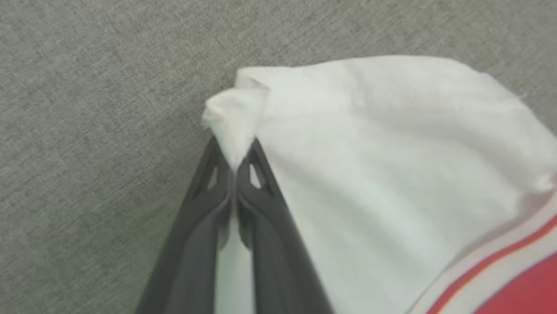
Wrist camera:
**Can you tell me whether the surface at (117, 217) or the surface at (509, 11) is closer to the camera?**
surface at (117, 217)

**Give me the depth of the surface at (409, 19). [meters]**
0.128

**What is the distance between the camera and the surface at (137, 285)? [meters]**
0.116

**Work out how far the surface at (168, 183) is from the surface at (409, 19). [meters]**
0.102

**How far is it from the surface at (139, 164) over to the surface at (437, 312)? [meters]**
0.112

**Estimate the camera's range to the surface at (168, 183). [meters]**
0.115

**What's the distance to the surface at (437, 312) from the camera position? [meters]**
0.131

